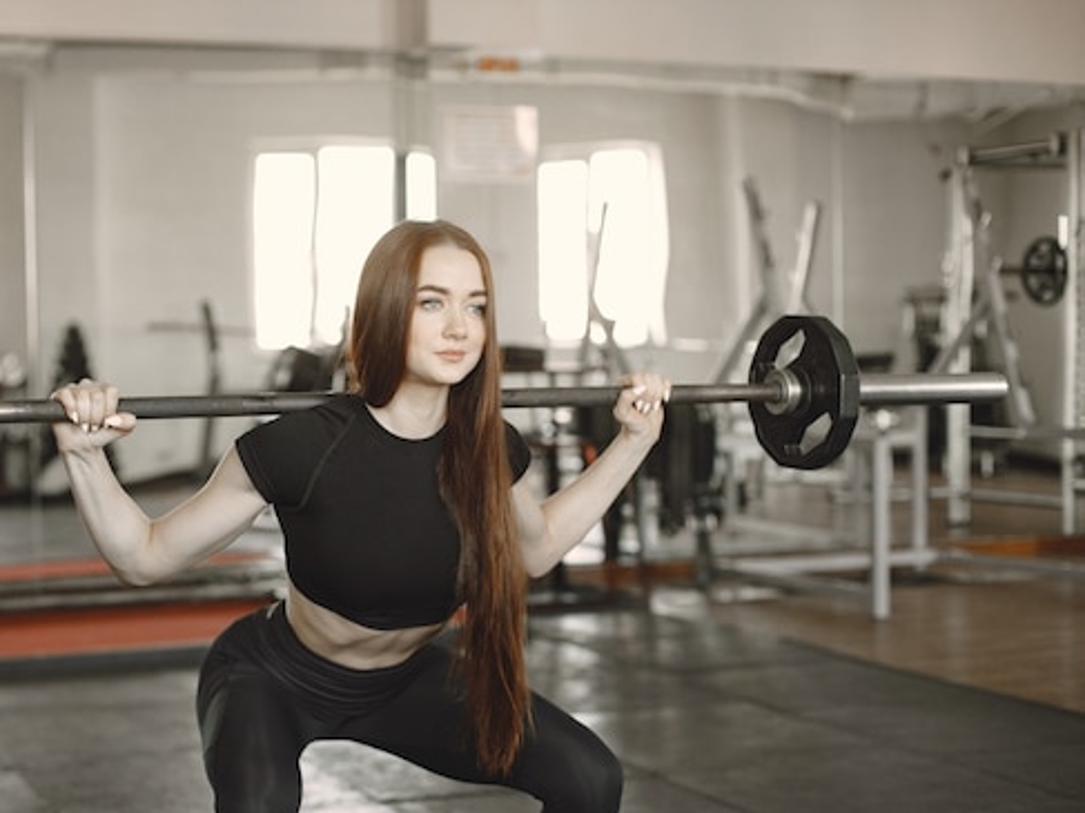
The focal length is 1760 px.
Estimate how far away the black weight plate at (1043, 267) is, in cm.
739.5
